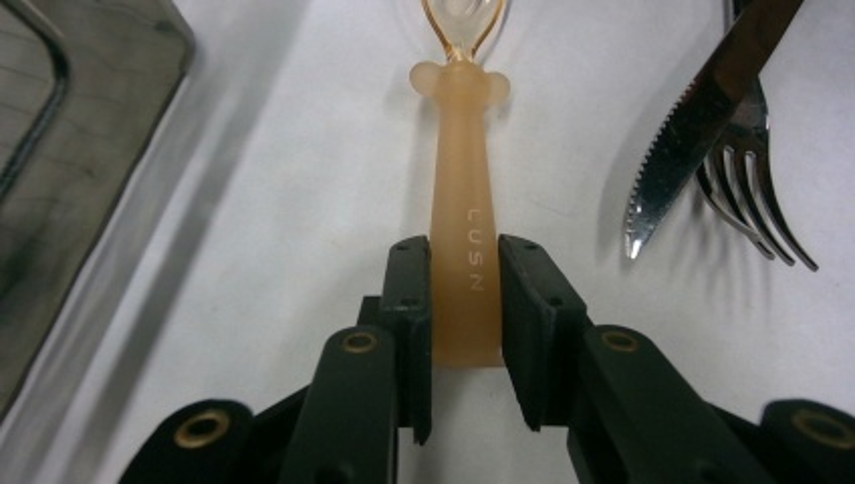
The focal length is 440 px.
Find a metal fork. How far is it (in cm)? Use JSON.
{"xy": [730, 188], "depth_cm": 12.3}
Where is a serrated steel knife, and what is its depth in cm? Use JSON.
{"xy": [702, 111], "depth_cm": 12.0}
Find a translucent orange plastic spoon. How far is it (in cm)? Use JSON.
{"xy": [464, 89], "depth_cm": 10.6}
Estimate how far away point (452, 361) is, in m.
0.085
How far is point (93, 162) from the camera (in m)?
0.101
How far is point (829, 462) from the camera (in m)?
0.048
